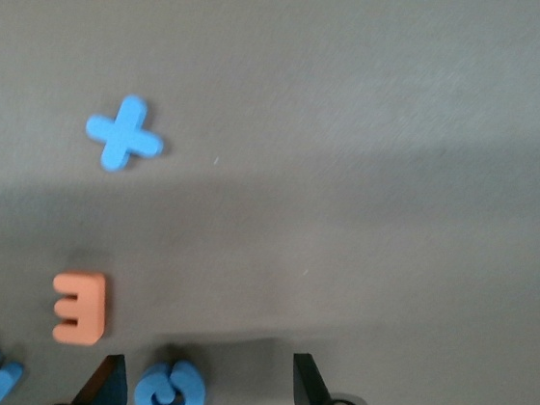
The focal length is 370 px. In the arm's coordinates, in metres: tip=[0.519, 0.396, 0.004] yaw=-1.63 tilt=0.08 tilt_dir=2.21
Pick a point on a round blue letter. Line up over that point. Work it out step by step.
Round blue letter: pixel (170, 395)
Where the gripper would land: (211, 358)
Error right in the image ≈ -0.018 m
Error up in the image ≈ -0.015 m
Image right, in the arm's axes = (cos(yaw), sin(yaw)) = (cos(-1.63), sin(-1.63)) = (-0.059, -0.998)
Image up, in the arm's axes = (-sin(yaw), cos(yaw)) = (0.998, -0.059)
Move = error right · image right + error up · image up = -0.018 · (-0.059, -0.998) + (-0.015) · (0.998, -0.059) = (-0.014, 0.019) m
Target = tip + move = (0.519, 0.396) + (-0.014, 0.019) = (0.505, 0.415) m
Distance to move = √((-0.014)² + 0.019²) = 0.024 m
Lined up already (within 0.02 m)? 0.024 ≥ 0.02, so no
